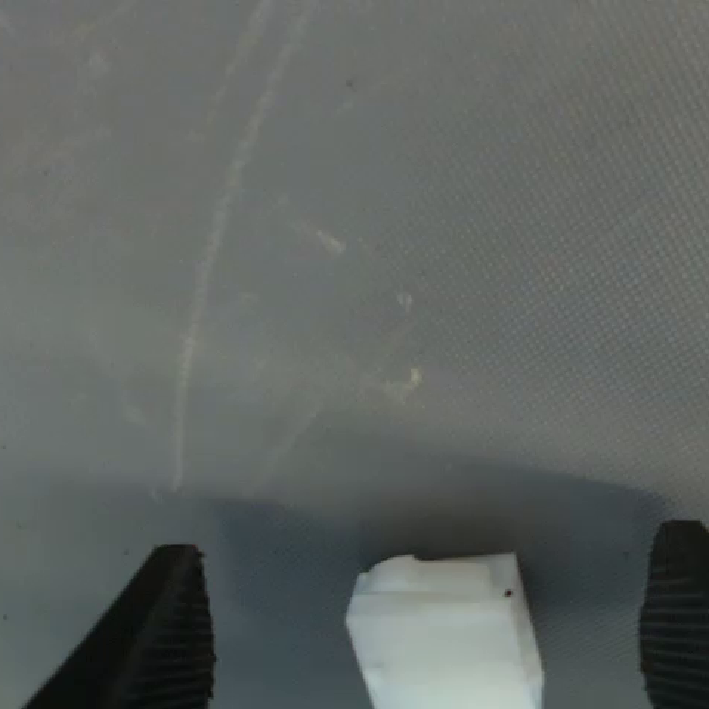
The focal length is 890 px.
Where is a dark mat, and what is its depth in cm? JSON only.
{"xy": [499, 223], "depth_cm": 10.8}
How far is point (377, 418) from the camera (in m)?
0.12
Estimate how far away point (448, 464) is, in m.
0.12
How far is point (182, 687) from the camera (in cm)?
10.6
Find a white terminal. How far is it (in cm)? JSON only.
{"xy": [445, 631], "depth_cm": 12.4}
